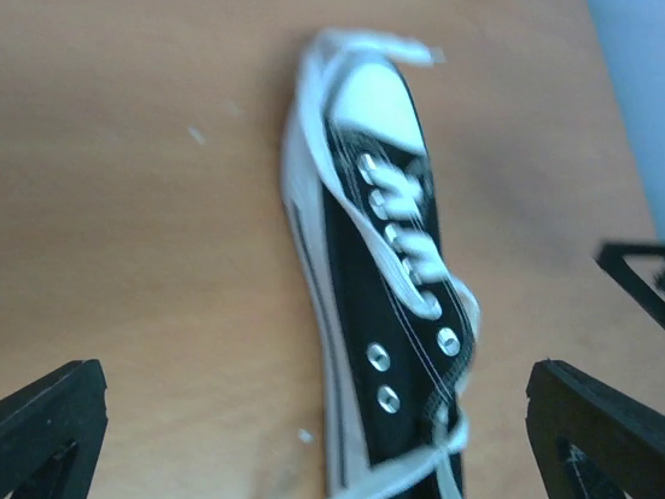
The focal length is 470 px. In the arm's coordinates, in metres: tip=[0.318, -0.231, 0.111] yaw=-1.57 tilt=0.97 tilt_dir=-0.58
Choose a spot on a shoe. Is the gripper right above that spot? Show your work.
Shoe: at (396, 314)
Where the gripper would land: (141, 384)
Offset right in the picture: about 0.097 m
Offset up in the picture: about 0.030 m
Picture right, in the arm's axes = (cos(yaw), sin(yaw)) = (cos(-1.57), sin(-1.57)) = (0.001, -1.000)
Picture up, in the arm's axes = (-sin(yaw), cos(yaw)) = (1.000, 0.001)
Move = offset right * picture right + offset up * picture up = 0.097 * (0.001, -1.000) + 0.030 * (1.000, 0.001) = (0.030, -0.097) m
Target = tip + move = (0.318, -0.231) + (0.030, -0.097) = (0.348, -0.328) m
Length of the move = sqrt(0.030^2 + (-0.097)^2) = 0.102 m
Lined up (within 0.02 m)? 0.102 >= 0.02, so no
